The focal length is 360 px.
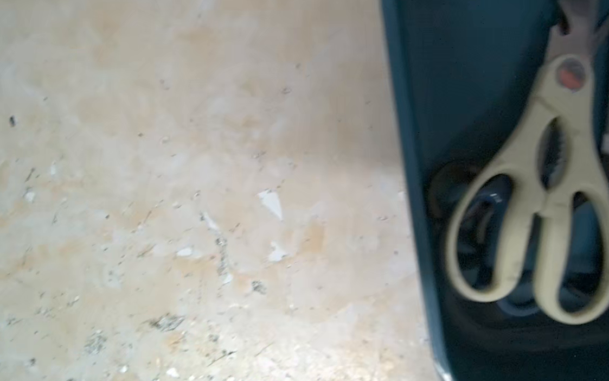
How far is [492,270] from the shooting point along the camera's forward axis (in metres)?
0.180

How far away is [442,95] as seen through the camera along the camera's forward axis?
0.670 feet

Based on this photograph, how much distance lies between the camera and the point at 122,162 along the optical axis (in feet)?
0.788

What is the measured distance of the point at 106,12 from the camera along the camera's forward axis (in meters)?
0.239

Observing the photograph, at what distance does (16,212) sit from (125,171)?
84 millimetres

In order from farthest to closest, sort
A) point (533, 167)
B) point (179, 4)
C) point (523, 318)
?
point (179, 4) > point (523, 318) > point (533, 167)

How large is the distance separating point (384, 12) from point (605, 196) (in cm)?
13.3

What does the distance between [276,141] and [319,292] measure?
0.090m

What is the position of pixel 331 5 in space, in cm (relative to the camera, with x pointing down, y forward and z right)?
(-9.7, 21.6, 1.6)

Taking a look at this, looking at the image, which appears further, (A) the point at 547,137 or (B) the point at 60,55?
(B) the point at 60,55

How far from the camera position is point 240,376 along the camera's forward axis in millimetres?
230

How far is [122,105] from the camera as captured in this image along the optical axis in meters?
0.239

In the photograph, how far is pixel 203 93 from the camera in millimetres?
230

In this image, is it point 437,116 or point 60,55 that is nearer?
point 437,116

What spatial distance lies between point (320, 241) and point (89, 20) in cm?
19.0

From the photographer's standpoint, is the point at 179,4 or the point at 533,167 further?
the point at 179,4

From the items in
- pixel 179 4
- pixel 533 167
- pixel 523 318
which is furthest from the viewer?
pixel 179 4

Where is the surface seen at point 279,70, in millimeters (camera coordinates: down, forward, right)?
(-64, 222, -14)

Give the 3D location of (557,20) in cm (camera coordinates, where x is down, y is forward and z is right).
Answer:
(-8.3, 19.2, 13.4)

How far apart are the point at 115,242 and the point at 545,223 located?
0.251 metres

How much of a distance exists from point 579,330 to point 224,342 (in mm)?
208

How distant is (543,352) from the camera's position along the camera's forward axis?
0.186 m

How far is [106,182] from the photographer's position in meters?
0.242
